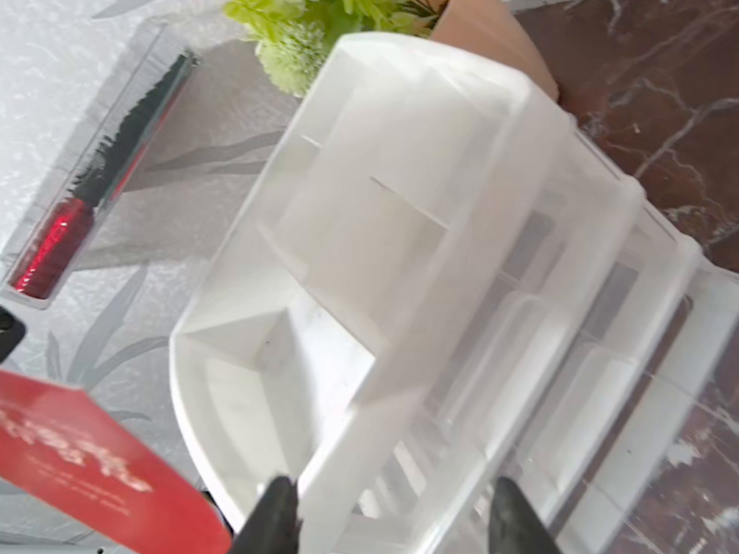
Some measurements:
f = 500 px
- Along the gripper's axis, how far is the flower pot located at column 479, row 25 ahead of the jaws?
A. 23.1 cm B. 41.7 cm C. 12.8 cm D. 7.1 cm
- B. 41.7 cm
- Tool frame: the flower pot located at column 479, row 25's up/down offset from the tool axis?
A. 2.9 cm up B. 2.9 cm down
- A. 2.9 cm up
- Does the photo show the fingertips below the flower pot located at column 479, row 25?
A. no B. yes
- B. yes
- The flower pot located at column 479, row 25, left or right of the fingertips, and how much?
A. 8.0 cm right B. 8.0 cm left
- A. 8.0 cm right
